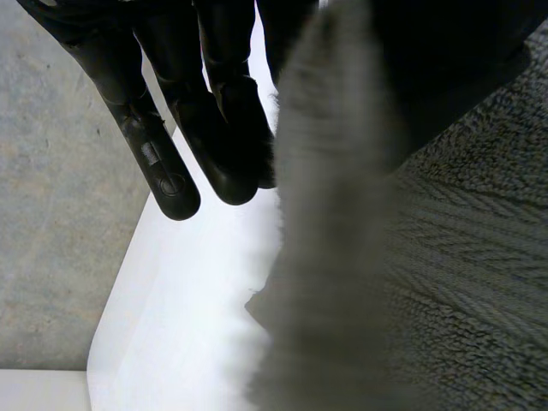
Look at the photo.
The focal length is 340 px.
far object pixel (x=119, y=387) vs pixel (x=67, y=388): Pixel (x=67, y=388)
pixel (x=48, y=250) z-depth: 47.6 centimetres
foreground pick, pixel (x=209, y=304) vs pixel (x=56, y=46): Pixel (x=209, y=304)
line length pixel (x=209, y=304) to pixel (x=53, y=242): 32.8 centimetres
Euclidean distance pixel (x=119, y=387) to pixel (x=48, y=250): 22.5 centimetres
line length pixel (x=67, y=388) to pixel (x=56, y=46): 46.8 centimetres
